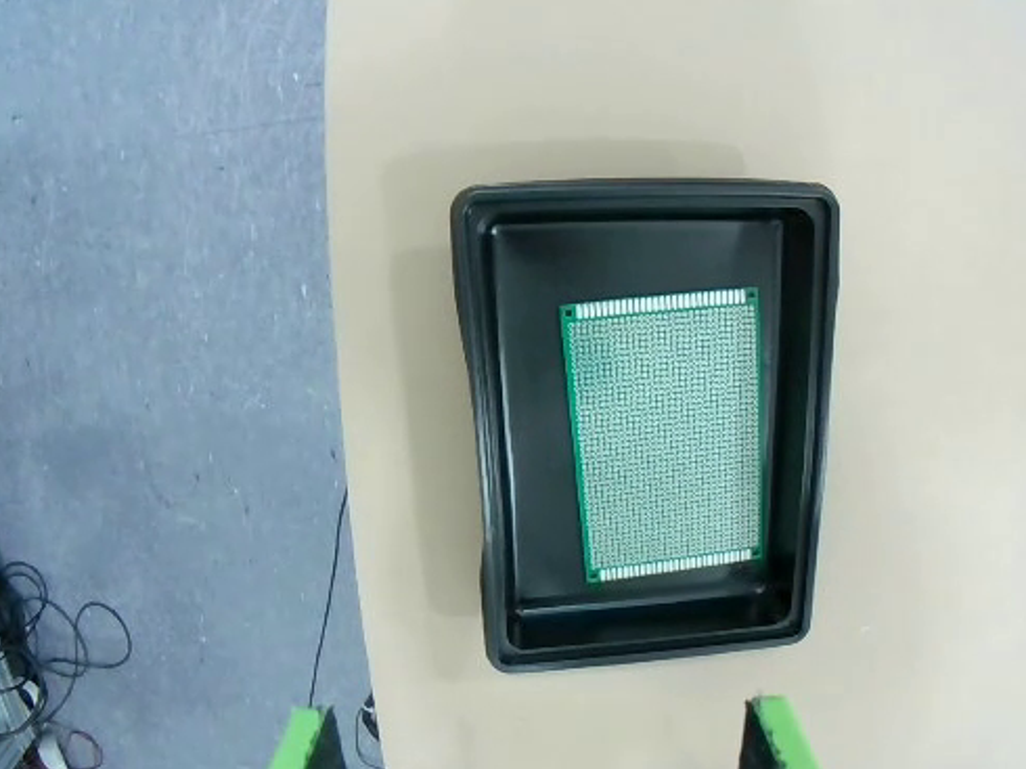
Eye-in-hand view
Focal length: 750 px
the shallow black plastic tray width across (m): 0.133
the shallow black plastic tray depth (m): 0.272
